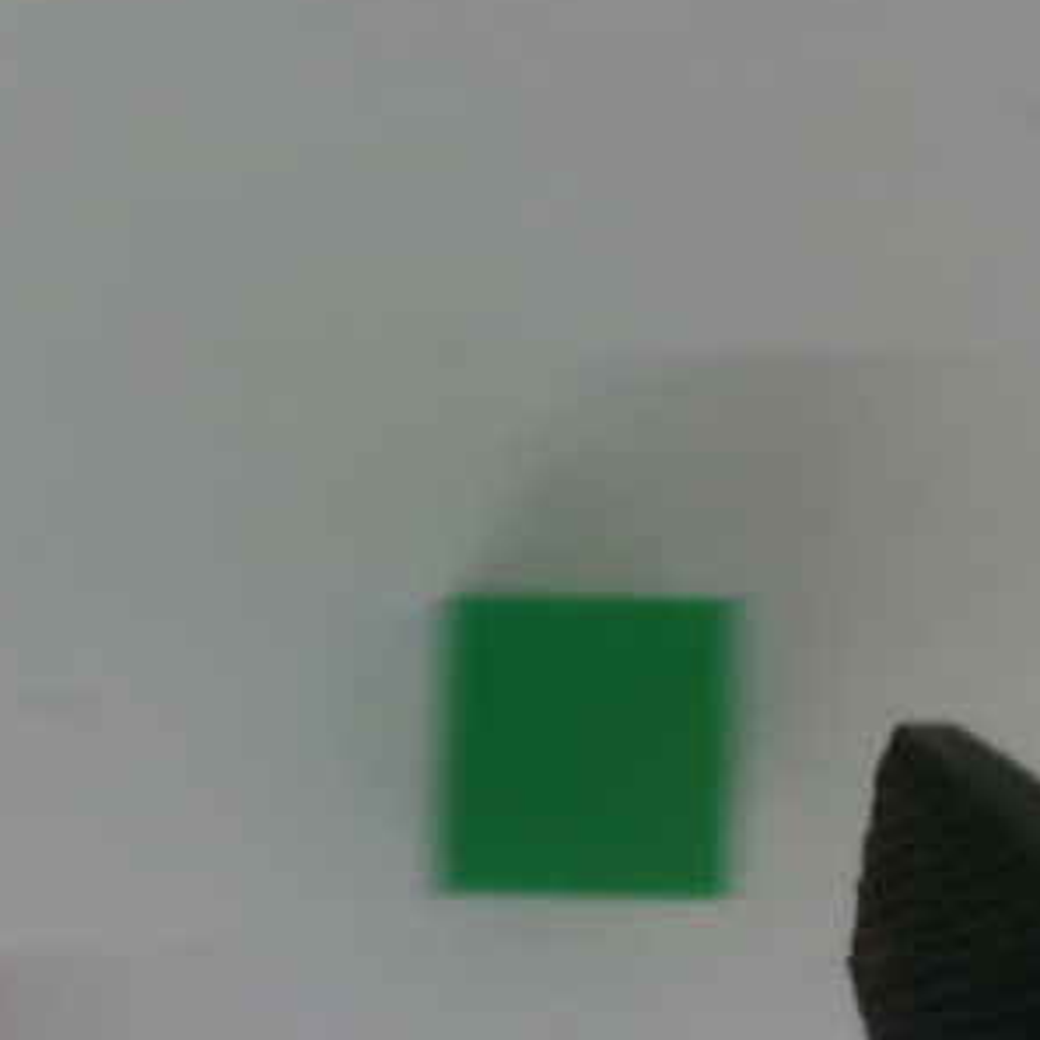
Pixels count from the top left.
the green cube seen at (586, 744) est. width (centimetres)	4.8
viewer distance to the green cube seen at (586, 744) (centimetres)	27.1
